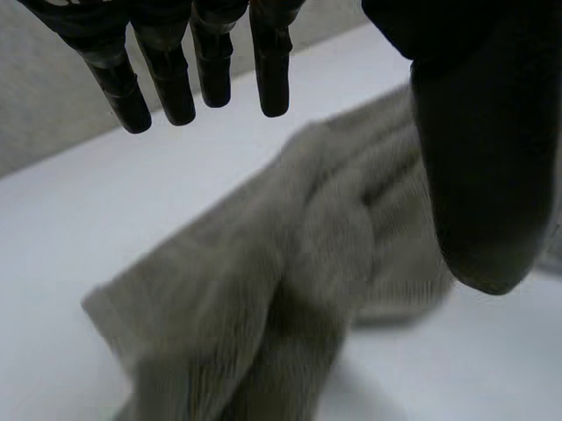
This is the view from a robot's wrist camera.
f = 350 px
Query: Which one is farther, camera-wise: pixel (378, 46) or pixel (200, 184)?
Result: pixel (378, 46)
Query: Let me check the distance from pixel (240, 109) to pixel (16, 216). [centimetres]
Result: 35.4 centimeters
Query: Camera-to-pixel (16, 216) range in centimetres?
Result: 43.5 centimeters
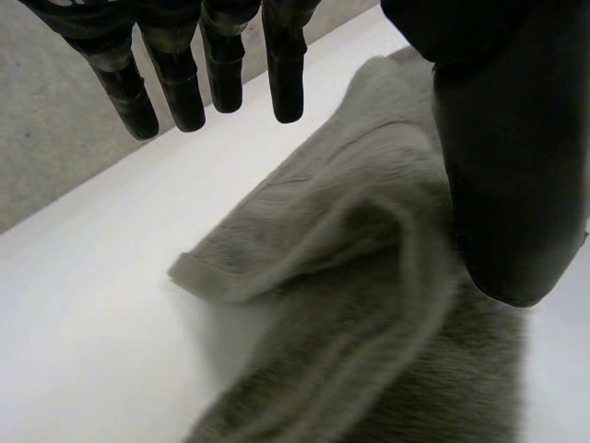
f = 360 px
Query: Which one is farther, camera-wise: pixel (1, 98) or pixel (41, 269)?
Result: pixel (1, 98)
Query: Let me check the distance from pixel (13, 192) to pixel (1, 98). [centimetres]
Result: 13.6 centimeters
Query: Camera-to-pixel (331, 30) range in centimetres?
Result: 76.9 centimeters
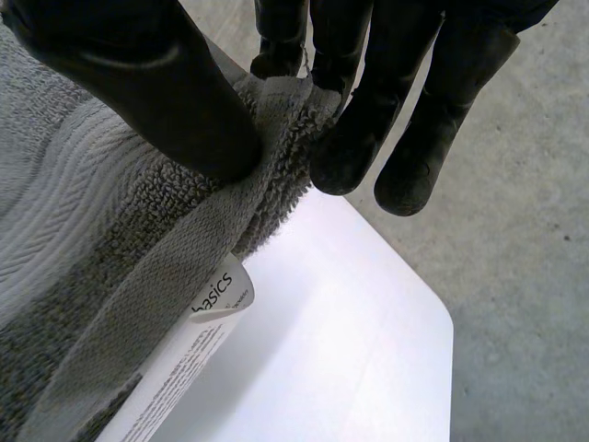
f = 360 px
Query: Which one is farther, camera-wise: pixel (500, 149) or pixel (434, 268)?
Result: pixel (434, 268)
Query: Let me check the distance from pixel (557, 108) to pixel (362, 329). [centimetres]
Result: 40.1 centimeters
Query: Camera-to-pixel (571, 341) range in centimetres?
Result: 56.9 centimeters
